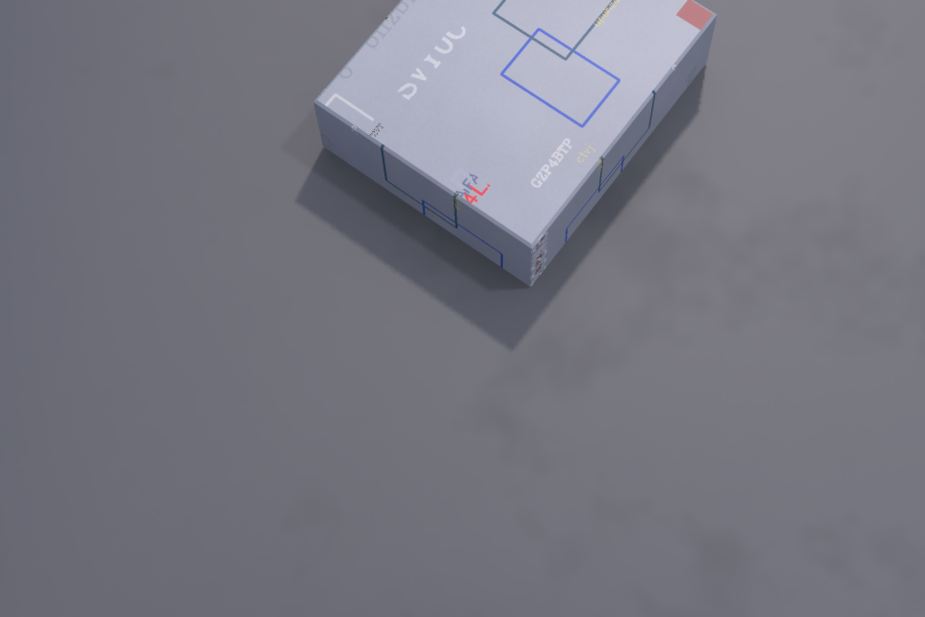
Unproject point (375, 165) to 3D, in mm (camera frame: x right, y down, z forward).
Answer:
(-24, -39, 490)

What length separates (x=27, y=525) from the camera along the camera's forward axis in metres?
0.47

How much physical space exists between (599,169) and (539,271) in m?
0.03

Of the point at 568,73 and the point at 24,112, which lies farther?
the point at 24,112

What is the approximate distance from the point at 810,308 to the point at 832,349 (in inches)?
0.51

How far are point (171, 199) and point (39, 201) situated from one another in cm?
3.7

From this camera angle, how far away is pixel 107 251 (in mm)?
496

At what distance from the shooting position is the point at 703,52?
501 mm

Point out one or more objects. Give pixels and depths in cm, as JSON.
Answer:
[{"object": "box", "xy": [511, 110], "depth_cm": 47.7}]

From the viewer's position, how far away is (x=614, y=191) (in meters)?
0.50

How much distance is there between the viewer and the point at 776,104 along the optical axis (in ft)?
1.67

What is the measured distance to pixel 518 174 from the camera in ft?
1.54

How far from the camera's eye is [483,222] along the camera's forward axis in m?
0.47

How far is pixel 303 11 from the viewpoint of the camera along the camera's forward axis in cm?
52.2

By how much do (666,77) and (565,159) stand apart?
37mm

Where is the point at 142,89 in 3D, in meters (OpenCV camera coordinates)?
(-0.092, -0.063, 0.514)

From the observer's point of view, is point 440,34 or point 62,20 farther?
point 62,20

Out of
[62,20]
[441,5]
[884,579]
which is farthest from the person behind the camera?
[62,20]
